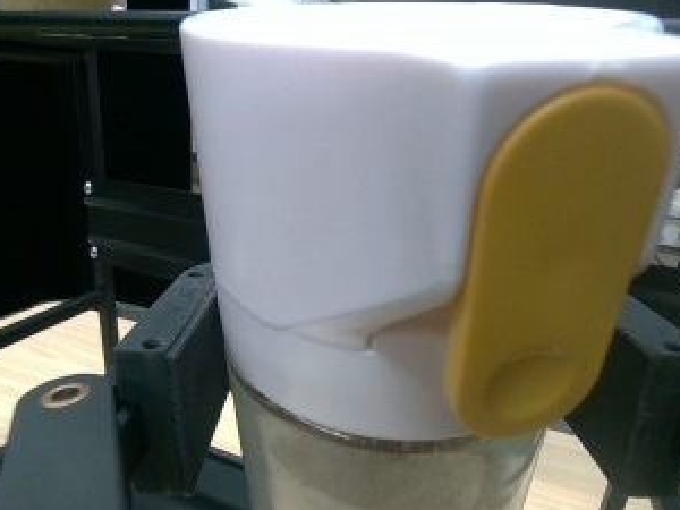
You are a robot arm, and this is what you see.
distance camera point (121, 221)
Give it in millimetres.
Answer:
Approximately 341 mm
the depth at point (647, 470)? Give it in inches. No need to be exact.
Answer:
Approximately 3 in
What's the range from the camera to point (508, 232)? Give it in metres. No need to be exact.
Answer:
Approximately 0.05 m
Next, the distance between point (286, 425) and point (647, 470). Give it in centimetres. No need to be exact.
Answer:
Approximately 6 cm
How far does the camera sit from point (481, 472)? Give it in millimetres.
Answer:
Approximately 70 mm
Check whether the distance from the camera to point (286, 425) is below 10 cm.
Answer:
Yes
